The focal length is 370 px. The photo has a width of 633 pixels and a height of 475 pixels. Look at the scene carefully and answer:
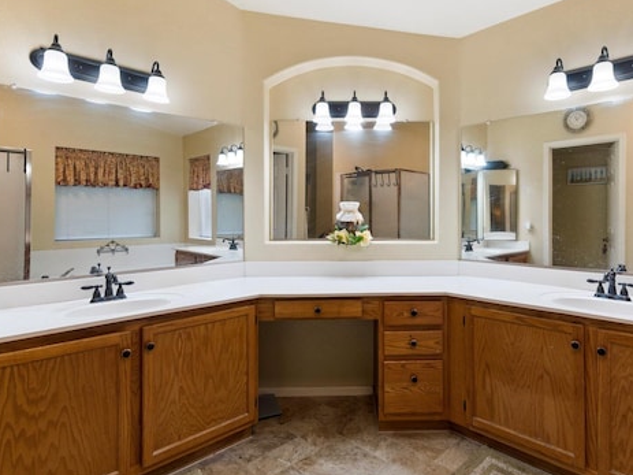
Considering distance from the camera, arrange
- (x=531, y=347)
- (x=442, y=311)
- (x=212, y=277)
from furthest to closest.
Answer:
1. (x=212, y=277)
2. (x=442, y=311)
3. (x=531, y=347)

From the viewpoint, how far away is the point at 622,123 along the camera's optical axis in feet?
6.20

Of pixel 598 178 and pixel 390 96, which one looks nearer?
pixel 598 178

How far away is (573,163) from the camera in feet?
6.81

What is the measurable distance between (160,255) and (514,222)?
87.9 inches

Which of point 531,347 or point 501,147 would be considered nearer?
point 531,347

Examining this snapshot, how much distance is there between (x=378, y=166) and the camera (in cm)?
266

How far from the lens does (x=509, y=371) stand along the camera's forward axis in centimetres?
178

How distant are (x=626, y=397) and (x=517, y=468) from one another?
2.20 feet

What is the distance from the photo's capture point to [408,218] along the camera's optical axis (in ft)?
8.63

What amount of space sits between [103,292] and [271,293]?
0.86 metres

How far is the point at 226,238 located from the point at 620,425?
231 cm

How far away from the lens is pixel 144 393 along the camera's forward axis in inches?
68.4

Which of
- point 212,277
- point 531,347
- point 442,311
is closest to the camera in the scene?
point 531,347

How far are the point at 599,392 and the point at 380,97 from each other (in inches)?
86.2

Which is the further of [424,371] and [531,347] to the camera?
[424,371]

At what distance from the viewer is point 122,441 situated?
5.54ft

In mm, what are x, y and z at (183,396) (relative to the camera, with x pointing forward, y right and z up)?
(1857, -619, -757)

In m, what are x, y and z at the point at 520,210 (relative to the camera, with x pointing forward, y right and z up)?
(2.30, 1.35, 0.18)

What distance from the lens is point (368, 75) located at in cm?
266

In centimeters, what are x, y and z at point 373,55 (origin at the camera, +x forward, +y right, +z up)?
(260, 42, 129)

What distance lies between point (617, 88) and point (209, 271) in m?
2.65

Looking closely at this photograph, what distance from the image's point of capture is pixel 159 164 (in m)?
2.33
